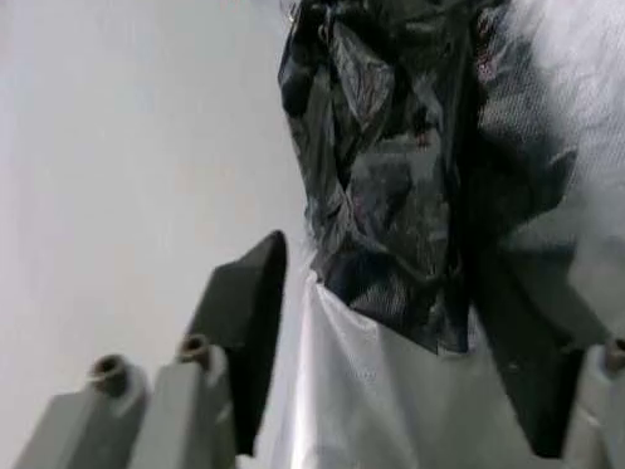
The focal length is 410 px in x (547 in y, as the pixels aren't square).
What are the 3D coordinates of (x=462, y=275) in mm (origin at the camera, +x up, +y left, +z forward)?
(-9, -43, 116)

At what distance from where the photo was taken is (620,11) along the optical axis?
100 millimetres

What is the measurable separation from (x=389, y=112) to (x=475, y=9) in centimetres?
3.3

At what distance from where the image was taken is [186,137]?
9.38 inches

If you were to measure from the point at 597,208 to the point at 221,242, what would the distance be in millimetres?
182

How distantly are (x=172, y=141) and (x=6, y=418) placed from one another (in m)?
0.404

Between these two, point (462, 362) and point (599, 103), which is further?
point (462, 362)

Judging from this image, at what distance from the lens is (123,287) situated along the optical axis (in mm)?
300

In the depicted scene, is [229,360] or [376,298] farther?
[376,298]

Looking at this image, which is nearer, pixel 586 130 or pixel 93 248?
pixel 586 130

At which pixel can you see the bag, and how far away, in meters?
(392,166), 0.122 meters

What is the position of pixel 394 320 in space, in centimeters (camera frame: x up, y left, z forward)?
(-2.0, -2.5, 12.2)

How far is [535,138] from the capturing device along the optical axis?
0.364 ft

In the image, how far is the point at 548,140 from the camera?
10.9 centimetres

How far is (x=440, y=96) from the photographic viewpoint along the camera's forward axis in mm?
117

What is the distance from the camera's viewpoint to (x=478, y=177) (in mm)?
118

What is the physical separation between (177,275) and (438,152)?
19.4cm

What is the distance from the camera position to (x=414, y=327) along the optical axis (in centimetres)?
12.0
